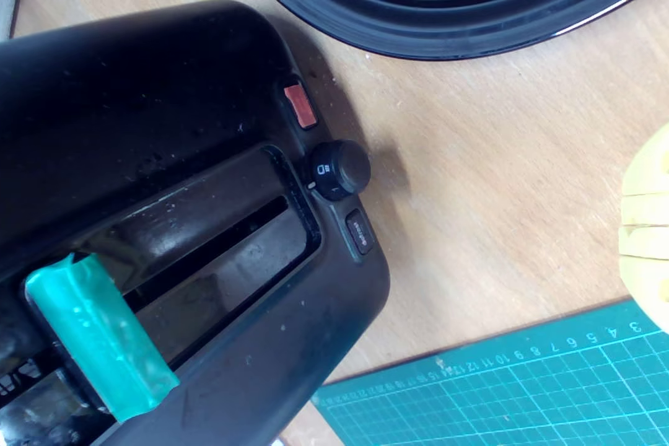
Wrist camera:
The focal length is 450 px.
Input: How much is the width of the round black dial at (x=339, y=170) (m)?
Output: Looks like 0.041 m.
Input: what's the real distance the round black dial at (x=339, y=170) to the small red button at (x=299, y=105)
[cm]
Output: Around 5.2 cm, point to point.
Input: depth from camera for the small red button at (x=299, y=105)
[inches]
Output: Depth: 11.6 in.
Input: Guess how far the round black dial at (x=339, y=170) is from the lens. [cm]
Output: The round black dial at (x=339, y=170) sits about 28.2 cm away.
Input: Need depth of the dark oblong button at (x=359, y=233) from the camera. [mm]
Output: Looks like 315 mm.
